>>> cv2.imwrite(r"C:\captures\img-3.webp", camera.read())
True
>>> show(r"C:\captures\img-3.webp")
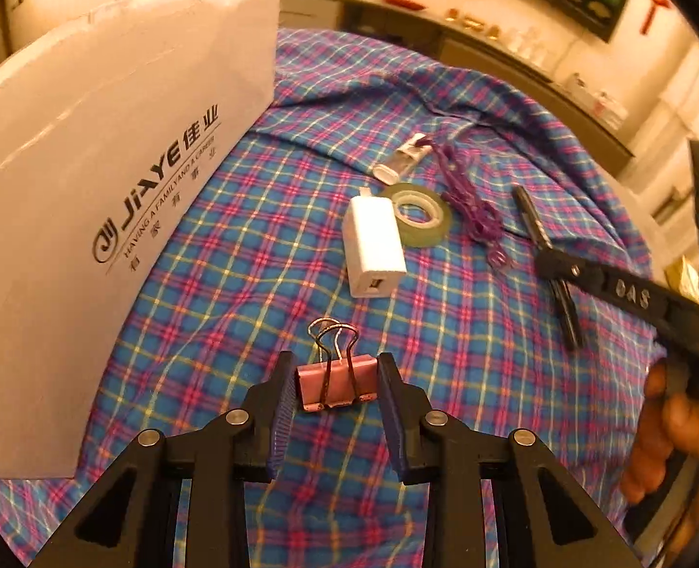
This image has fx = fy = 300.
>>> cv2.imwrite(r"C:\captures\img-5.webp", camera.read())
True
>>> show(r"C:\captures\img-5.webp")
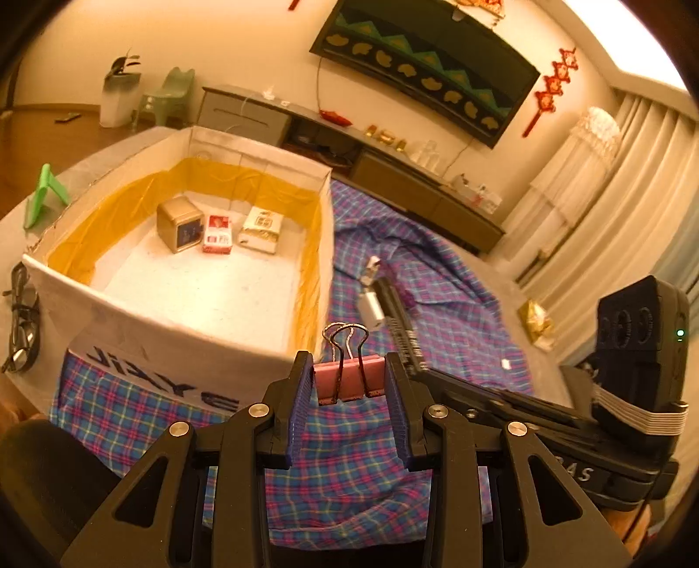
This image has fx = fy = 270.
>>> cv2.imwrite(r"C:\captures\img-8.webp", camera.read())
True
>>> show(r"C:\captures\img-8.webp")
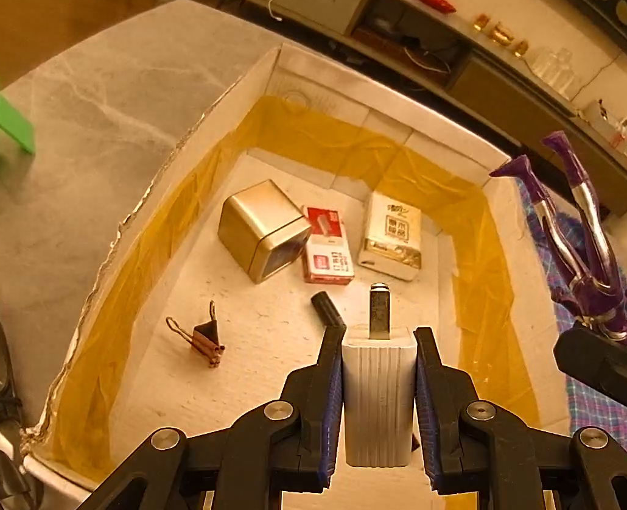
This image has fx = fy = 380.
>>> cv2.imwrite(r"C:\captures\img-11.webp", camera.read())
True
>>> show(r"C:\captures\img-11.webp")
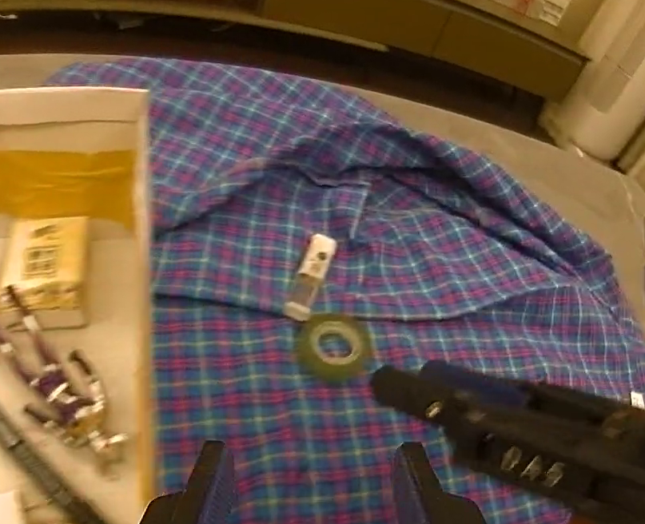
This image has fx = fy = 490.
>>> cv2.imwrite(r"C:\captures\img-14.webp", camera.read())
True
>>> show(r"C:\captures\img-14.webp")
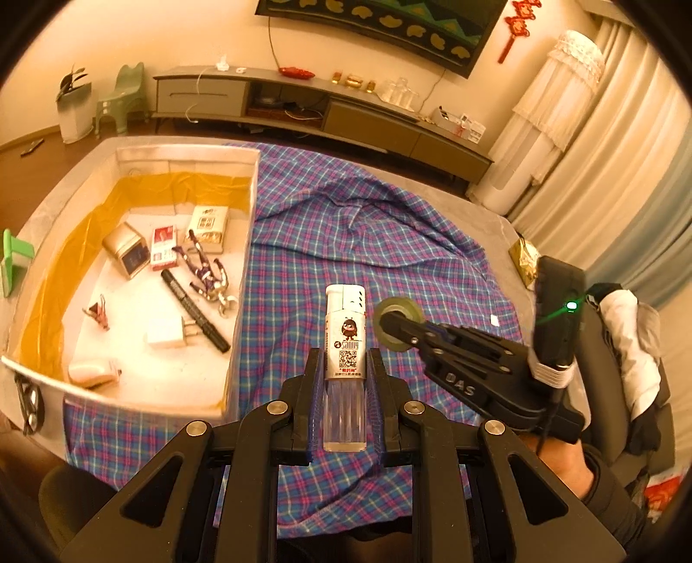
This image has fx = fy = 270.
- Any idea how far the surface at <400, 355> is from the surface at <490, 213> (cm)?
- 65.7 centimeters.
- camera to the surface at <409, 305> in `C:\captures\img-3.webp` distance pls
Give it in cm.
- 15.6 centimeters.
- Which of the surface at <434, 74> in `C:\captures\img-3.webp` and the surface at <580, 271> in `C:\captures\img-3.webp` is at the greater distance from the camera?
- The surface at <434, 74> in `C:\captures\img-3.webp`.
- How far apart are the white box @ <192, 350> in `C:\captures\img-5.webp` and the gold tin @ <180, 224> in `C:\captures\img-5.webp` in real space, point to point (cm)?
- 20.9 centimeters.
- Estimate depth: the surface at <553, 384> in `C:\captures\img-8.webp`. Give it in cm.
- 17.0 centimeters.
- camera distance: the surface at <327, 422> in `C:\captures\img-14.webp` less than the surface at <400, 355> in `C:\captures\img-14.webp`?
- Yes.
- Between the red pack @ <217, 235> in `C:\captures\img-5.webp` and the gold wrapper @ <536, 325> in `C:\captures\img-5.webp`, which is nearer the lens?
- The red pack.
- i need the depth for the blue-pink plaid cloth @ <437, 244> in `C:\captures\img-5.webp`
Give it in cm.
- 52.5 centimeters.
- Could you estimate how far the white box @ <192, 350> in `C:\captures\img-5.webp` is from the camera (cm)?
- 12.7 centimeters.
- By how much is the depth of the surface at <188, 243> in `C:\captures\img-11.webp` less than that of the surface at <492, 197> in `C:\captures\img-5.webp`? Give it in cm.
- 146.1 centimeters.
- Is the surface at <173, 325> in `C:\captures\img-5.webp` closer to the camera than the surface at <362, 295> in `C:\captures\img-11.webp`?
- Yes.
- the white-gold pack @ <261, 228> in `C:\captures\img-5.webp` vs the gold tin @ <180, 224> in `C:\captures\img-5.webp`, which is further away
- The white-gold pack.
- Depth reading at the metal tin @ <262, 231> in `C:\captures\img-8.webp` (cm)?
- 25.3 centimeters.
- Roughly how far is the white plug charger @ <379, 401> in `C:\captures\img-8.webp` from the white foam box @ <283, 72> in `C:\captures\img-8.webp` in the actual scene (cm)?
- 26.4 centimeters.
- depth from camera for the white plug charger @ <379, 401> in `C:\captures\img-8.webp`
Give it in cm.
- 10.3 centimeters.
